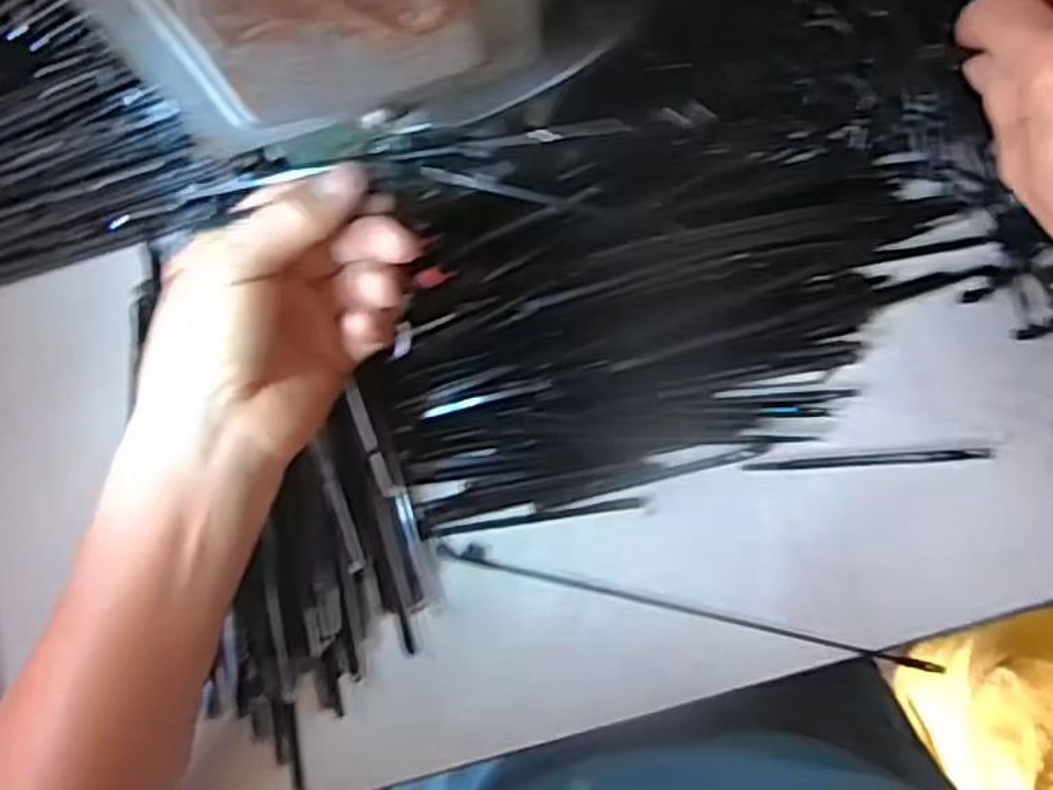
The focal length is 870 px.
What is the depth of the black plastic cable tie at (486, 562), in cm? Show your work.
Opposite edges: (437, 546), (940, 673)
Physical span ≈ 20.7 cm
Apparent span = √((940 - 437)² + (673 - 546)²) = 519 px
Depth = focal length · physical span / apparent span = 870 · 20.7 / 519 = 34.7 cm
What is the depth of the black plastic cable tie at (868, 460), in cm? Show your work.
Opposite edges: (743, 465), (993, 453)
Physical span ≈ 10.1 cm
Apparent span = √((993 - 743)² + (465 - 453)²) = 250 px
Depth = focal length · physical span / apparent span = 870 · 10.1 / 250 = 35.1 cm
